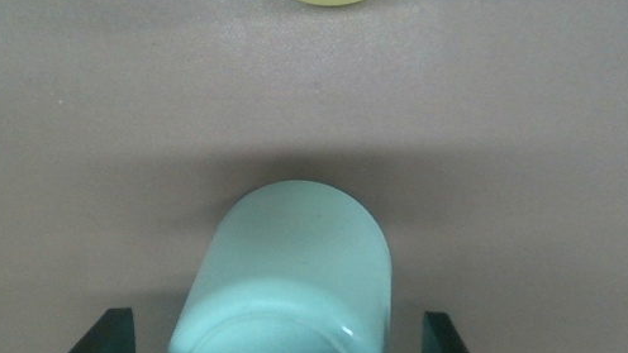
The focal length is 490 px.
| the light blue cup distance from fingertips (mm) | 47 |
